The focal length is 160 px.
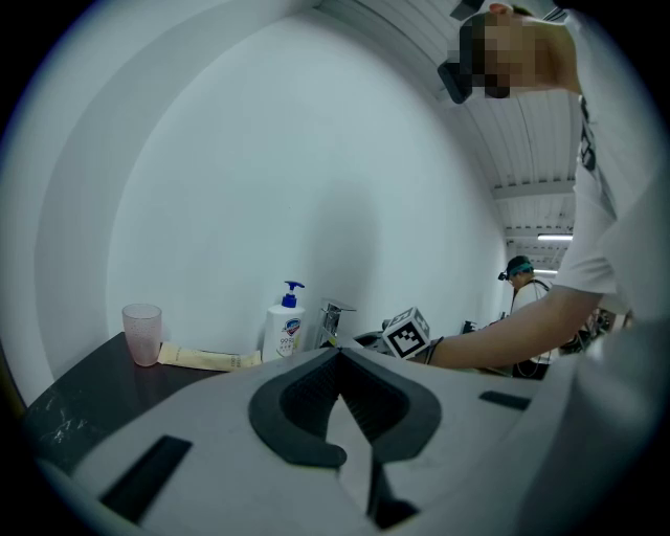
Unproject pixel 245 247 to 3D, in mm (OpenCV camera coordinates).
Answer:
(-209, -46, 334)

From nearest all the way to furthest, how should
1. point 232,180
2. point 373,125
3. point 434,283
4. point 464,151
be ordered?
1. point 232,180
2. point 373,125
3. point 434,283
4. point 464,151

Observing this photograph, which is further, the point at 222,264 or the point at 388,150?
the point at 388,150

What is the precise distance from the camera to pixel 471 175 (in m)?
1.110

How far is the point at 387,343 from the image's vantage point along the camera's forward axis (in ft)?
0.855

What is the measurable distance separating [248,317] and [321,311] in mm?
179

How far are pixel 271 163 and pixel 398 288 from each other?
587 millimetres

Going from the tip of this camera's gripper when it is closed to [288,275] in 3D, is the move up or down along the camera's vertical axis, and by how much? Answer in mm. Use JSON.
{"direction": "up", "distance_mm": 33}

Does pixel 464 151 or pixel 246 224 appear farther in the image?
pixel 464 151

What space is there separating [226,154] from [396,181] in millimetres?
576

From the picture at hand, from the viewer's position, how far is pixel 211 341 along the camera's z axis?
0.298 m

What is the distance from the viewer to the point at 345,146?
44.4cm

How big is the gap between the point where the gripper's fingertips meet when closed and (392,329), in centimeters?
18.6

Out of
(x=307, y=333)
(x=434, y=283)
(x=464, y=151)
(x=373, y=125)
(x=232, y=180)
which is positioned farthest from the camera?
(x=464, y=151)

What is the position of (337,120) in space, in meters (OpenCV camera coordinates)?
(0.005, -0.499, 0.422)

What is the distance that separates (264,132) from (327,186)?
0.231 m

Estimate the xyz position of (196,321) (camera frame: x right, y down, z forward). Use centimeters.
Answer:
(-32.0, 12.4, 28.1)

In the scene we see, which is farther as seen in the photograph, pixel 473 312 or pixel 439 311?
pixel 473 312

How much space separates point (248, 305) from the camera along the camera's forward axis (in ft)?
1.126

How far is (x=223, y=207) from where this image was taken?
302 mm

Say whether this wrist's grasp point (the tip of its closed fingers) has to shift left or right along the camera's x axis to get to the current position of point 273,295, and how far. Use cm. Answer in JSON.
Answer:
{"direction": "left", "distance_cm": 16.2}

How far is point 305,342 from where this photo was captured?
415 millimetres

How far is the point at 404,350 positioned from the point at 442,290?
717mm

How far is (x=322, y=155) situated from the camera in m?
0.409

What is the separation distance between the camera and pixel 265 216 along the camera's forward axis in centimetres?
35.1

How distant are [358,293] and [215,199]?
1.534 feet

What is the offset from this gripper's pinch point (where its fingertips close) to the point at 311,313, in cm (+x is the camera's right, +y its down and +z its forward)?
(-7.7, 7.4, 31.6)
